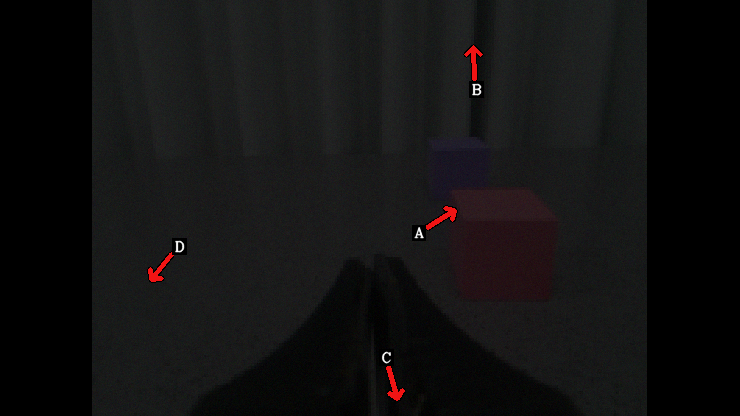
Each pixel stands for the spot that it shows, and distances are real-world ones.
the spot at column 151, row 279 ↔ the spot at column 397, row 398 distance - 31.7cm
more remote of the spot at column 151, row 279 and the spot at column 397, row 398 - the spot at column 151, row 279
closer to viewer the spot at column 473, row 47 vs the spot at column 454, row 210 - the spot at column 454, row 210
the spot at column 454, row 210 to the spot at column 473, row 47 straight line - 45.1cm
